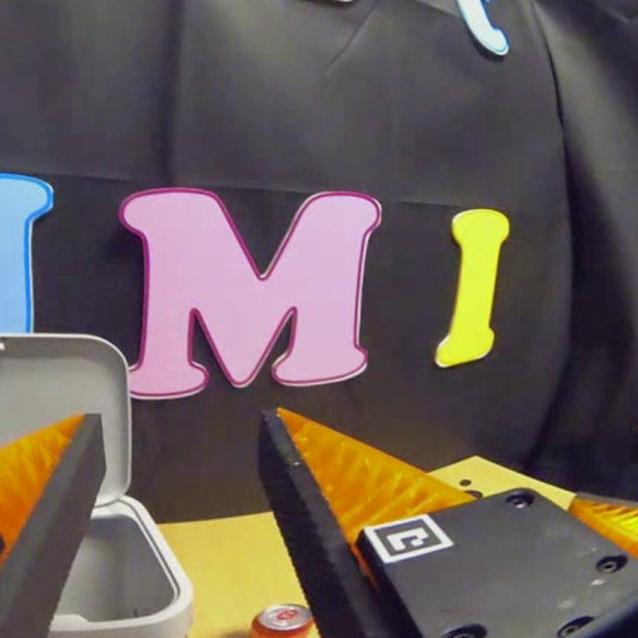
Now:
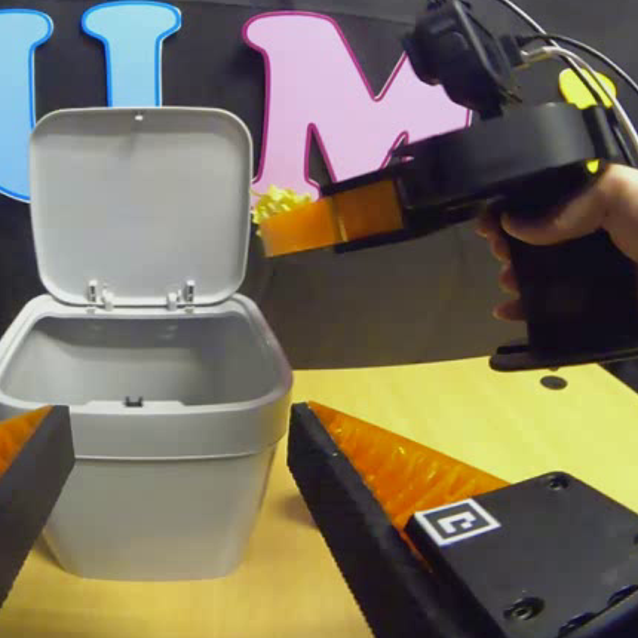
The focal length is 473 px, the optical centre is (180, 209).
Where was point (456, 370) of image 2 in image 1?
hidden
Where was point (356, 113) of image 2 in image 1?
[241, 294]
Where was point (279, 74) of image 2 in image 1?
[159, 259]
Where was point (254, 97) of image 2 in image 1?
[133, 283]
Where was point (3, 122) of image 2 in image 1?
out of view
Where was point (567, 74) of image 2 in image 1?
[460, 217]
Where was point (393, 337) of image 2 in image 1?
hidden
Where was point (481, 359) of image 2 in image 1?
hidden
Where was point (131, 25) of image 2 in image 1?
out of view
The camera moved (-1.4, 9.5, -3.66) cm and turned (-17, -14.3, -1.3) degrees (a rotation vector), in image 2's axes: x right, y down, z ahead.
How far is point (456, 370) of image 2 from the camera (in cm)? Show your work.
Match in image 1: hidden, so can't triangulate
Depth ≈ 70.5 cm
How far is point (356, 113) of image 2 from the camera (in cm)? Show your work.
Match in image 1: (241, 294)
Lens distortion: too large to triangulate
Depth ≈ 60.5 cm
